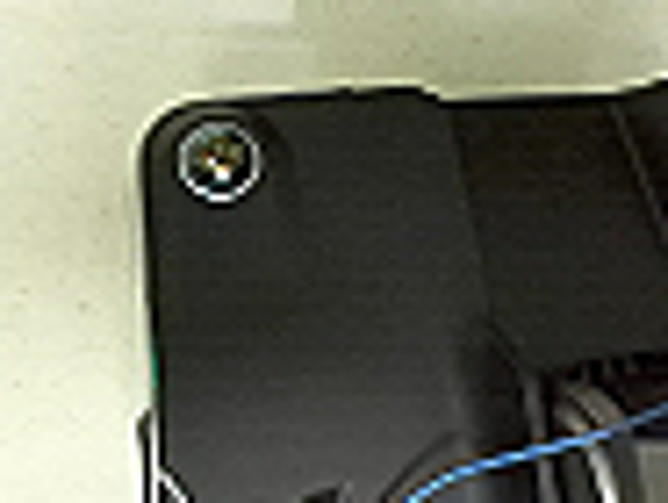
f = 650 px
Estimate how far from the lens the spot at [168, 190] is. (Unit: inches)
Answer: 18 in
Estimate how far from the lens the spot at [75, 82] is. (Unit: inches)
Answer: 30 in
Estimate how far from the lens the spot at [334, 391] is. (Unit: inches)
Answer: 17 in
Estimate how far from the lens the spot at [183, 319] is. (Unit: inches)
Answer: 17 in
